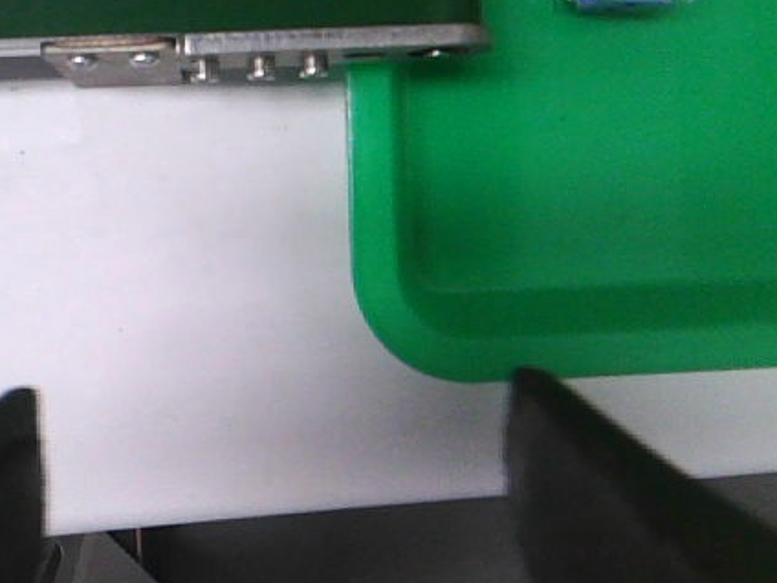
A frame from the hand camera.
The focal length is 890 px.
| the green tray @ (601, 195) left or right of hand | right |
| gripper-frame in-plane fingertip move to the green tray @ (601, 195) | right: 10.7 centimetres / down: 3.0 centimetres |
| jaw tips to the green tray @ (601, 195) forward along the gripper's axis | 17.8 centimetres |
